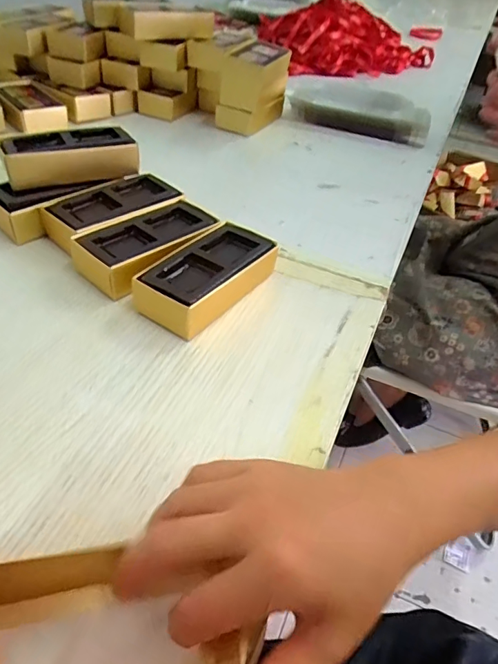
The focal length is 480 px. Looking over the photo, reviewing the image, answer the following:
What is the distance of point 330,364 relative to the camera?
0.351 m

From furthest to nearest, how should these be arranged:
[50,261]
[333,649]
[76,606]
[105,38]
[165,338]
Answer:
[105,38], [50,261], [165,338], [76,606], [333,649]

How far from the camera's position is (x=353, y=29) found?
1.003 meters

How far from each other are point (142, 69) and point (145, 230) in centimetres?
37.1

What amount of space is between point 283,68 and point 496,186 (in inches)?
43.81

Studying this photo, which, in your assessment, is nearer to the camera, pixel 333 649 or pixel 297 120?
pixel 333 649

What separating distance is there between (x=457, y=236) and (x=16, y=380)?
75.8 centimetres

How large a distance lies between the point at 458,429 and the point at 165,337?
110.3 cm

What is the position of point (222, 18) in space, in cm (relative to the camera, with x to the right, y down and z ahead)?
(-6.7, -78.5, 120.8)

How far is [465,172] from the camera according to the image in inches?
54.98

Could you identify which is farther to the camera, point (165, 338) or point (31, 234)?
point (31, 234)

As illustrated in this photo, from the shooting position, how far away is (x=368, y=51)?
3.327ft

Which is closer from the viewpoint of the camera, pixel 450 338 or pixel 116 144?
pixel 116 144

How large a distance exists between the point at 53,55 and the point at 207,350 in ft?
1.771

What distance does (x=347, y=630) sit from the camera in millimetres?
190

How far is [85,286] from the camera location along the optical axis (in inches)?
15.36

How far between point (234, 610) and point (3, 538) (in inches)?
5.17

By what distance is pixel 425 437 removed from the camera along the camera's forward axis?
1.243m

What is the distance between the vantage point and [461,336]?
2.329 ft

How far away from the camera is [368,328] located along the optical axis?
0.379 meters

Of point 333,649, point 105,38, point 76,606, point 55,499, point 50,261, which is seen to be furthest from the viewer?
point 105,38

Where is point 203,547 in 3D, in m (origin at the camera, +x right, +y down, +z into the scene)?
(-0.018, 0.083, 0.187)

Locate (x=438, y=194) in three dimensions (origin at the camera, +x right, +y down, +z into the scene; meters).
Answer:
(0.523, -0.378, 1.328)
